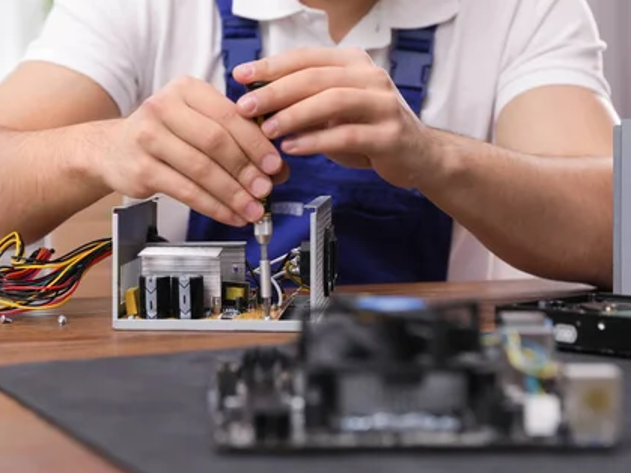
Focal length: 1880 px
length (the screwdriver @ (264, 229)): 0.17 m
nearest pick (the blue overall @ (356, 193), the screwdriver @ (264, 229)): the screwdriver
